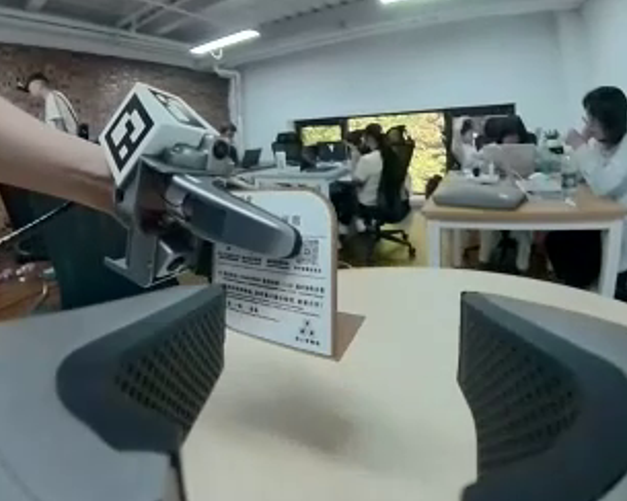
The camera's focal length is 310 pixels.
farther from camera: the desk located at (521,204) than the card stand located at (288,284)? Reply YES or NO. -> YES.
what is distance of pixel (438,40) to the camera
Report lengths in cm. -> 306.5cm.
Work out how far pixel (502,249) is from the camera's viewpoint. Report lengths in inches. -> 85.6in.
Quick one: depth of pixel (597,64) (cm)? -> 187.5cm.
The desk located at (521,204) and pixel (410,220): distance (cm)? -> 244.9cm.
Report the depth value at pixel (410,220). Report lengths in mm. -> 3495mm.
